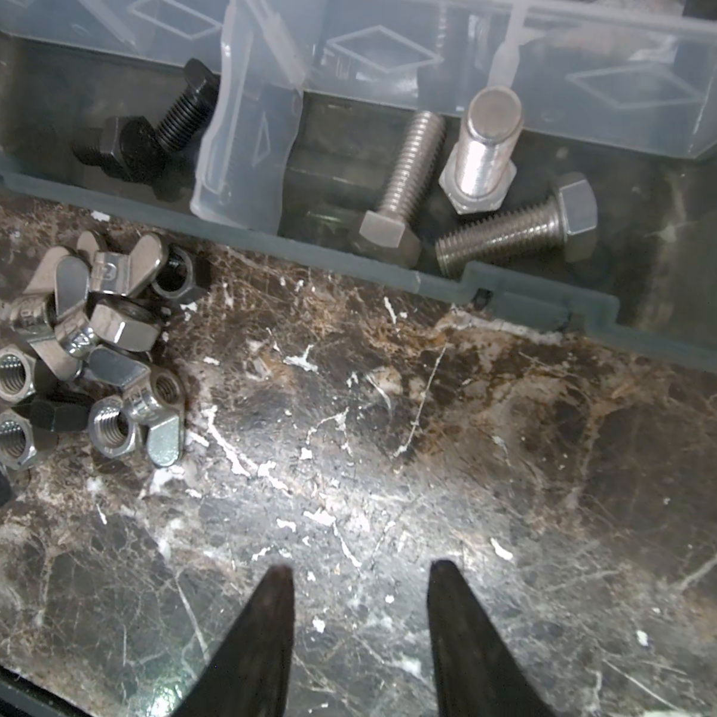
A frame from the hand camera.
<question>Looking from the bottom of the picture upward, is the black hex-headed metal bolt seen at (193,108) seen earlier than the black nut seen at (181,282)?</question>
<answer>no</answer>
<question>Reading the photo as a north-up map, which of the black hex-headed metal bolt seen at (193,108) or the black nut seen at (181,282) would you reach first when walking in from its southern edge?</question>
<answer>the black nut</answer>
